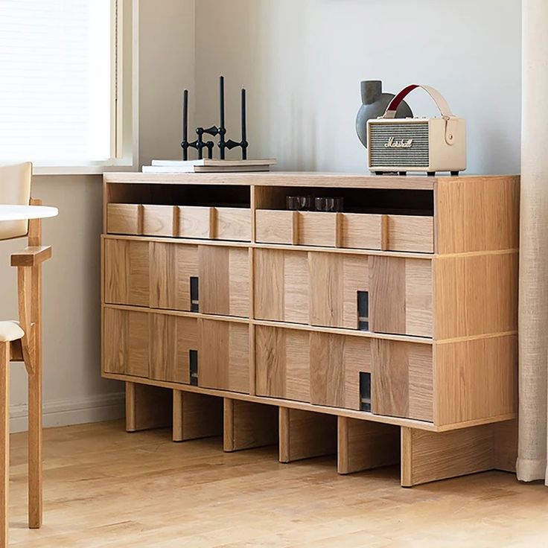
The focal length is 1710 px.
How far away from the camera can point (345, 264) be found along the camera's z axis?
4.66 m

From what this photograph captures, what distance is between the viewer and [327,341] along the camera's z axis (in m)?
4.77

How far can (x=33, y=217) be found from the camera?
347 centimetres

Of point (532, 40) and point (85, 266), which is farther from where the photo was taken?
point (85, 266)

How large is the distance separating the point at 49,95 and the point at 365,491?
202cm

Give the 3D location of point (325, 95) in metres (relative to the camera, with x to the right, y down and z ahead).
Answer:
(0.17, -0.59, 5.63)

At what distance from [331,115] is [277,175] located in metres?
0.73

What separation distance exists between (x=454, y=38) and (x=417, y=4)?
0.22 m

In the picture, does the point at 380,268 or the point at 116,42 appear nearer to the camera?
the point at 380,268

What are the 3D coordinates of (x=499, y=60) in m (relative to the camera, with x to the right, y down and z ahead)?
(0.64, -0.60, 4.84)

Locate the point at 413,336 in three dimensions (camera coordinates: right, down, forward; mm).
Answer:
(363, 161, 4446)

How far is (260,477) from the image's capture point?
189 inches

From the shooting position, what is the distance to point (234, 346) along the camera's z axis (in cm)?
516

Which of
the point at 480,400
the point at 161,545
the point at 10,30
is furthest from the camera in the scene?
the point at 10,30

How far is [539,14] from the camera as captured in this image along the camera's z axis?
4.48 m

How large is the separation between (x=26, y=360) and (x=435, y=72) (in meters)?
1.78

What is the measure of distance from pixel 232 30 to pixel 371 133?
1.53 metres

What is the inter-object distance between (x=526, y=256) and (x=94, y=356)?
6.54 ft

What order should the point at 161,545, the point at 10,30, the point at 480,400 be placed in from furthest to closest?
1. the point at 10,30
2. the point at 480,400
3. the point at 161,545

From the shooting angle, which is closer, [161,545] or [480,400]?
[161,545]

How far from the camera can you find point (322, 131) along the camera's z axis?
222 inches

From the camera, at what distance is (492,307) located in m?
4.59

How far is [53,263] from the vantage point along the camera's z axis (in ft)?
19.1
